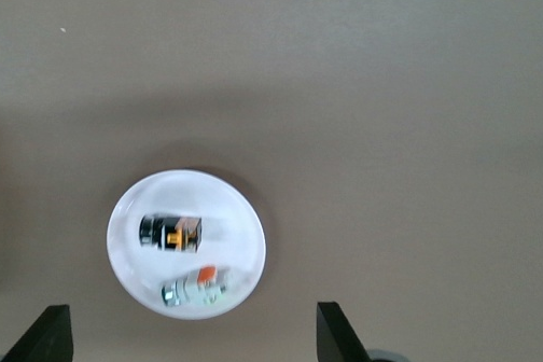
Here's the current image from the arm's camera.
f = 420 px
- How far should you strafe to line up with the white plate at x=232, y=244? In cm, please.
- Right 2.7 centimetres
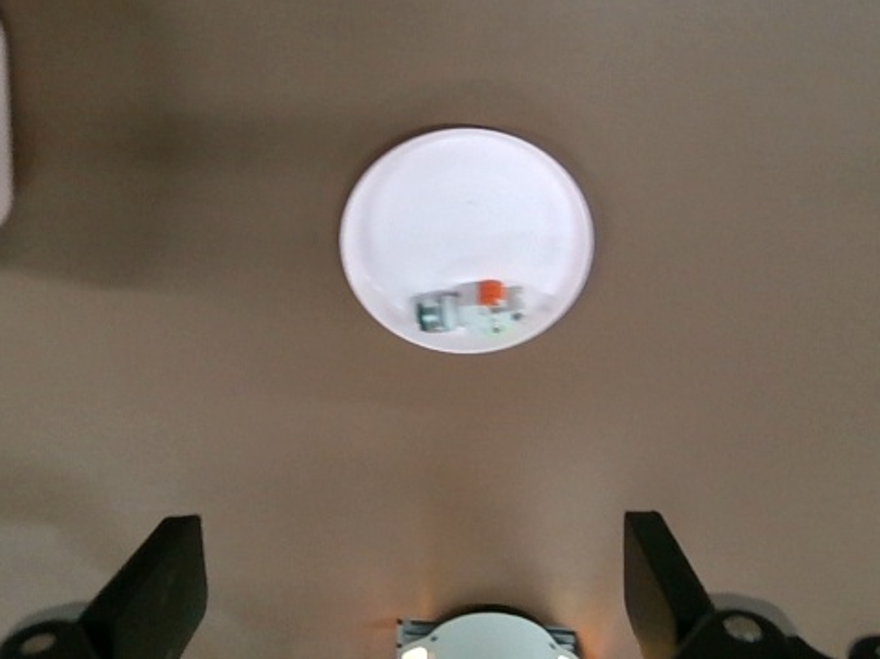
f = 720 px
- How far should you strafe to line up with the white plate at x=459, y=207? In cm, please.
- Right 1.3 centimetres
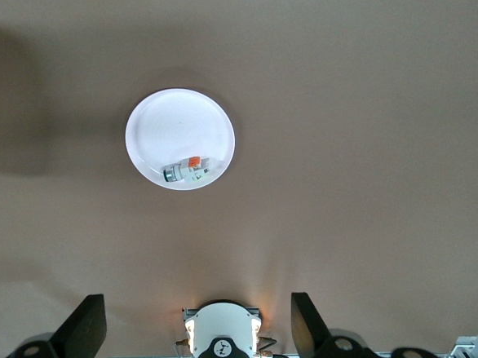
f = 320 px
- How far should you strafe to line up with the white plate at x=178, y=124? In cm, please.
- Left 5.4 centimetres
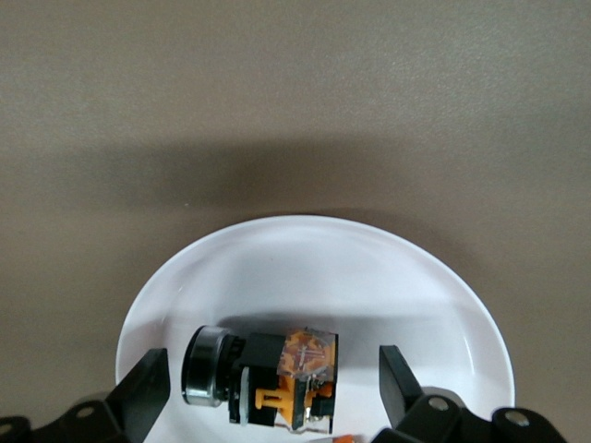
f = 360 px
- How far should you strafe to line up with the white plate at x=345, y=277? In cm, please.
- Right 3.2 centimetres
